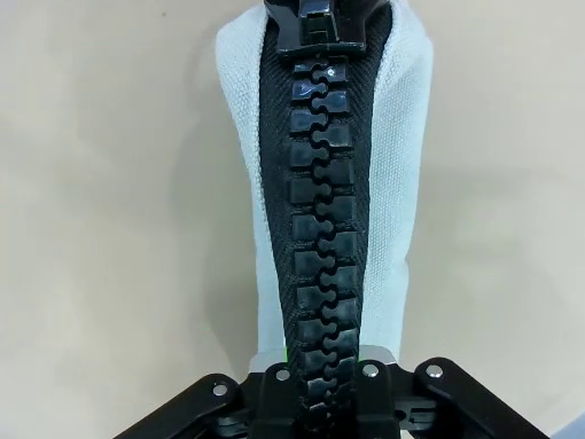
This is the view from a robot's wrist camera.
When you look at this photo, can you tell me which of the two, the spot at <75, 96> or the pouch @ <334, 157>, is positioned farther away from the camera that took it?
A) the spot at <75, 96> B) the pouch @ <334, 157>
A
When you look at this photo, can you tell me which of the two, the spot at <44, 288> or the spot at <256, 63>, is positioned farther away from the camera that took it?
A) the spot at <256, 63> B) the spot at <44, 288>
B
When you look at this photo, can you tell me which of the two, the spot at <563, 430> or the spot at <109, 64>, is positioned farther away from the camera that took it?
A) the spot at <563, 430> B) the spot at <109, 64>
A
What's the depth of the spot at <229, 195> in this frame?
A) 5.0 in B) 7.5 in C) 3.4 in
B
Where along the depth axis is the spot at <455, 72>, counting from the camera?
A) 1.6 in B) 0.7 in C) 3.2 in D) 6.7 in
D
